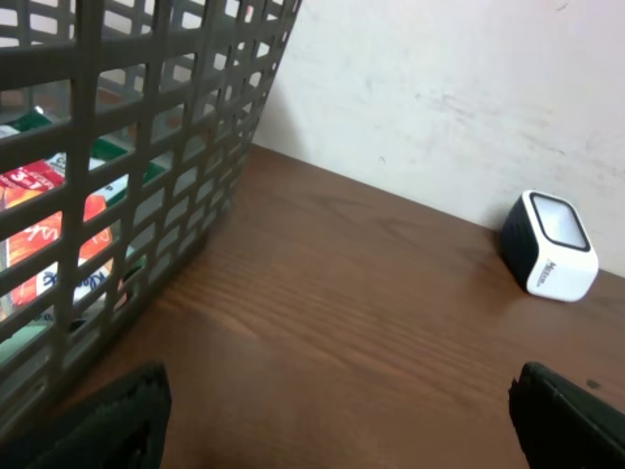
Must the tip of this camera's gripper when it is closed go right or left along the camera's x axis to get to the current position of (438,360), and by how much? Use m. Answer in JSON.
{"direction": "right", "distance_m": 0.103}

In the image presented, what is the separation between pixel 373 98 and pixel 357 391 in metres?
0.399

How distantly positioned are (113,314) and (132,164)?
0.375 feet

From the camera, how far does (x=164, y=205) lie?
9.70 inches

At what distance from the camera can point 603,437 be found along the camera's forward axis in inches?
2.35

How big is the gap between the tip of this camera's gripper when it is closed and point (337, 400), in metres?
0.219

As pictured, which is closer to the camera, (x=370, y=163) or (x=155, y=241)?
(x=155, y=241)

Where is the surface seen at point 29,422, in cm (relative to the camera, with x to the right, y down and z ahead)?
(-14.0, 9.3, 21.6)

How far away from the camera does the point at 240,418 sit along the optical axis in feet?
0.873

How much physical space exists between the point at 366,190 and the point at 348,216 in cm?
9.6

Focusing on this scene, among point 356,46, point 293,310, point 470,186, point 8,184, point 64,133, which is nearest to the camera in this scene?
point 64,133

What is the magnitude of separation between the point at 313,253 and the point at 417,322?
12.4cm

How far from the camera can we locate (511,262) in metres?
0.528

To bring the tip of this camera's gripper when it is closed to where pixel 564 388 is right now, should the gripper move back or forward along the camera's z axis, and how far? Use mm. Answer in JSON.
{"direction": "back", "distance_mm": 21}

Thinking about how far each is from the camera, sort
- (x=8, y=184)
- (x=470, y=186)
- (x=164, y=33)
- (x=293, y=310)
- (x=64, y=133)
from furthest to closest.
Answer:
(x=470, y=186) > (x=293, y=310) > (x=8, y=184) > (x=164, y=33) > (x=64, y=133)

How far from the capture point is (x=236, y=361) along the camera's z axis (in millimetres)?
302

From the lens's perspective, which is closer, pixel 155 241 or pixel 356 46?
pixel 155 241

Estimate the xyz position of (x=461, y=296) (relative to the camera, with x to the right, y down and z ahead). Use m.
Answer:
(0.162, 0.067, 0.450)

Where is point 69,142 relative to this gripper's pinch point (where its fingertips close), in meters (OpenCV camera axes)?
(-0.081, -0.063, 0.042)

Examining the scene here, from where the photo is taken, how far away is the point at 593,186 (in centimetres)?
56.5

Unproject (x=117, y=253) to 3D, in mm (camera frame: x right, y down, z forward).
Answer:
(-94, 9, 211)

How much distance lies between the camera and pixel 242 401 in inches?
10.89

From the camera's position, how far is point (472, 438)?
0.983 ft

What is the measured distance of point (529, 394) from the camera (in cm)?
8.4

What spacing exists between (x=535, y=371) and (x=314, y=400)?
0.231 metres

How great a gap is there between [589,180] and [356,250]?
363 mm

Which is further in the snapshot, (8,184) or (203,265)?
(203,265)
